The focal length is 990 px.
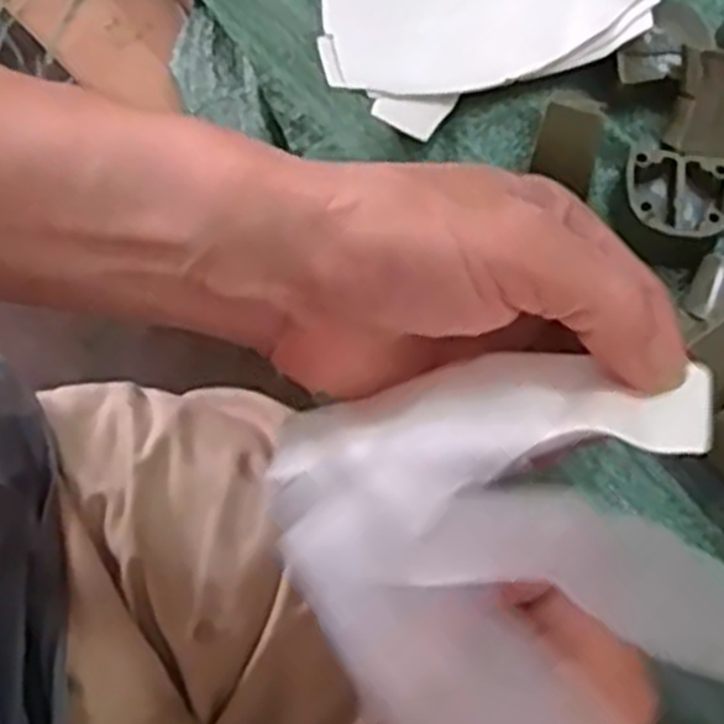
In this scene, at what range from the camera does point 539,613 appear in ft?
0.881

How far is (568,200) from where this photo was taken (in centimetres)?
28.8

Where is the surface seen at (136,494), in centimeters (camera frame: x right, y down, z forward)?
(-9.8, 5.5, 46.2)

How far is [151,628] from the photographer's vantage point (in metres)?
0.445

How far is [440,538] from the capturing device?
24.3cm

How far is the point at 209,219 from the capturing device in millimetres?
278

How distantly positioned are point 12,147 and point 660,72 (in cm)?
26.0

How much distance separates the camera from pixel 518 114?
418 millimetres

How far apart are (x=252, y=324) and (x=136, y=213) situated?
1.81 inches

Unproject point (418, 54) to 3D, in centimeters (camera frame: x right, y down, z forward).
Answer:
(2.4, -13.3, 41.2)

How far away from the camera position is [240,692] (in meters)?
0.451

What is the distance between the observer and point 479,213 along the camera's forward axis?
25.7 cm

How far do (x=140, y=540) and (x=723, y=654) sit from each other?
274mm

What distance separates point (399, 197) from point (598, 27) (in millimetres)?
193

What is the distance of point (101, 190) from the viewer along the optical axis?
28.9 cm

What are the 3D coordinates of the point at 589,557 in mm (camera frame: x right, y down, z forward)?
(56, 46, 244)
